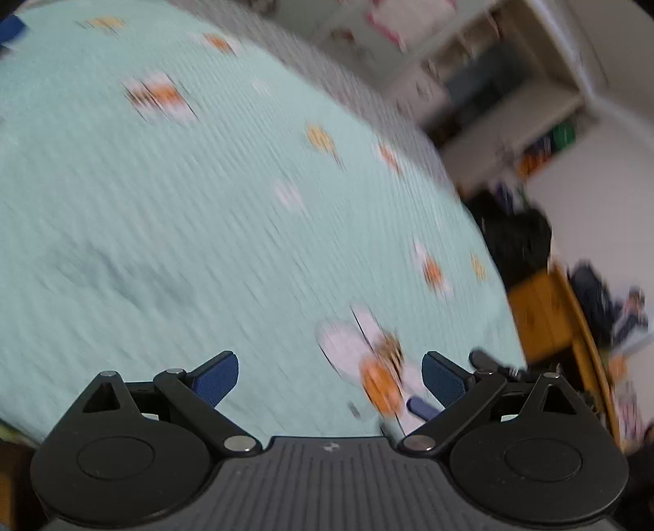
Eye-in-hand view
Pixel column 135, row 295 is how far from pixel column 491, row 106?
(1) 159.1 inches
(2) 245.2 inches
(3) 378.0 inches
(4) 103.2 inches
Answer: (1)
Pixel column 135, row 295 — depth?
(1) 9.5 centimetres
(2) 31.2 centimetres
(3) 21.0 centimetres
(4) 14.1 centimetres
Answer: (3)
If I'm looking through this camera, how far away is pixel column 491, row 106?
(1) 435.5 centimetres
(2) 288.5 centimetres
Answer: (2)
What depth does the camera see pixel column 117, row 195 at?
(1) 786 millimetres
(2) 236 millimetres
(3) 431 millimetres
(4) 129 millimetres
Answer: (2)
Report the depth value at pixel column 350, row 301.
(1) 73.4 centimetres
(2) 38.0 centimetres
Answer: (2)
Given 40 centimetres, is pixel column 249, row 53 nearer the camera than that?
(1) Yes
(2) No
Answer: (2)
